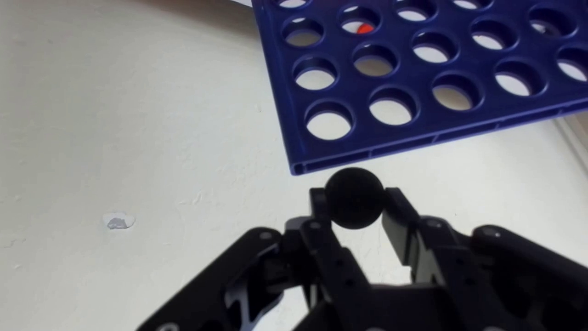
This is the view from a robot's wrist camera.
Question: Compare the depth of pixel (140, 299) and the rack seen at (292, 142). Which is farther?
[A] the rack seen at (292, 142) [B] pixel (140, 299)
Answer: [B]

